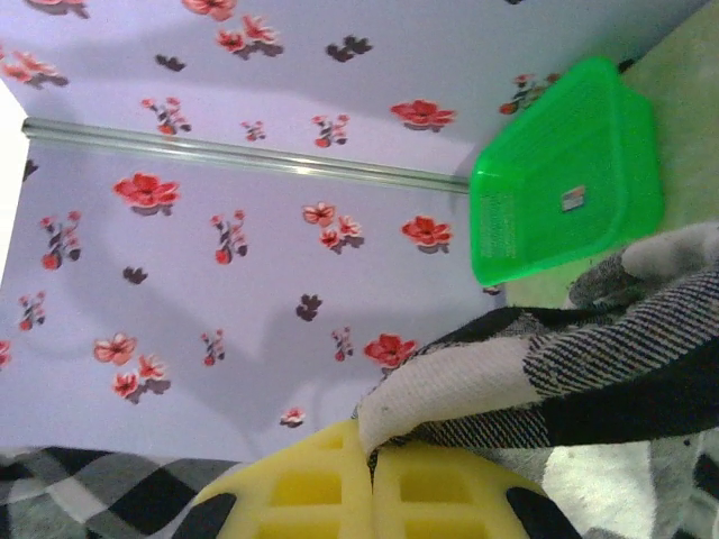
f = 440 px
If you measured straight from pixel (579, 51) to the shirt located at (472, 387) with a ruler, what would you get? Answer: 70.7 cm
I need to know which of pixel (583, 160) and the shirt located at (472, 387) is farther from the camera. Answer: pixel (583, 160)
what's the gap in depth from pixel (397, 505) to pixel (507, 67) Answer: 59.9 cm
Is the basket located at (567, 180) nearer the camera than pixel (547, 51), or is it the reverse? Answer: pixel (547, 51)
